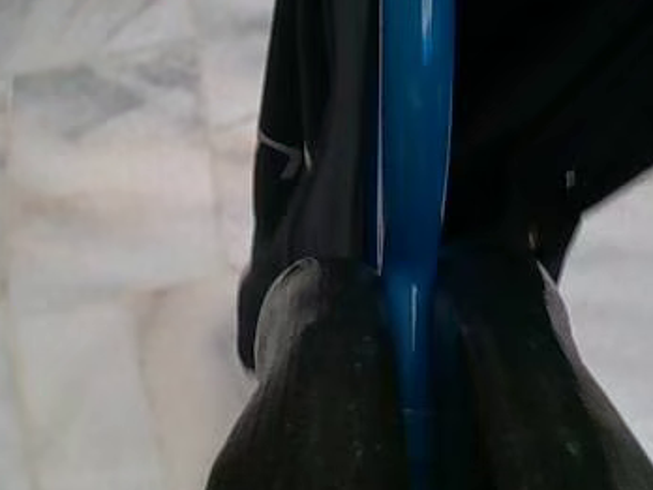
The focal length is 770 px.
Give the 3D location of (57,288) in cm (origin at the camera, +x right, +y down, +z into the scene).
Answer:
(-32.1, 5.1, 91.5)

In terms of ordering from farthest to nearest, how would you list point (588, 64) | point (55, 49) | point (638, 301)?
point (55, 49)
point (638, 301)
point (588, 64)

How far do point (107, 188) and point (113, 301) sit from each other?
0.150 meters

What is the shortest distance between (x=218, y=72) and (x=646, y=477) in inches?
38.90

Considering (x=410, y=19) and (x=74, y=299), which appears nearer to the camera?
(x=410, y=19)

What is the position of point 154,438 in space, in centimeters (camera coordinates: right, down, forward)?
(-18.7, 21.2, 83.6)

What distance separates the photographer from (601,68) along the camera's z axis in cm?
12.4

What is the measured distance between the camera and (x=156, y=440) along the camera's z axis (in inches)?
32.88

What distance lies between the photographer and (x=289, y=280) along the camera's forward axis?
8.7 cm

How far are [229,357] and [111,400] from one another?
0.141 meters

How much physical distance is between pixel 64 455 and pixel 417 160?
0.843 m

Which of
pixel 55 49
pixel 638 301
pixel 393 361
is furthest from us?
pixel 55 49

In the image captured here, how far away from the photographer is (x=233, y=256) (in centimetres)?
90.5

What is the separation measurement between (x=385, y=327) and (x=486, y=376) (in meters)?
0.014

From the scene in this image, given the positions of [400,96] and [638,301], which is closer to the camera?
[400,96]

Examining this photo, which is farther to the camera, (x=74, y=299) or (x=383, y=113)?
(x=74, y=299)

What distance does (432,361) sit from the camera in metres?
0.087

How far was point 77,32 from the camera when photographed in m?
1.055

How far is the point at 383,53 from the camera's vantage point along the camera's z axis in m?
0.093

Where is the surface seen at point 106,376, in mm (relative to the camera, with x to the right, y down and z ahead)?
(-249, 149, 868)

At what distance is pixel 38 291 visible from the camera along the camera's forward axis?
91.5 centimetres

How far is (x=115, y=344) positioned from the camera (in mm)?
881

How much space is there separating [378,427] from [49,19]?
1131mm
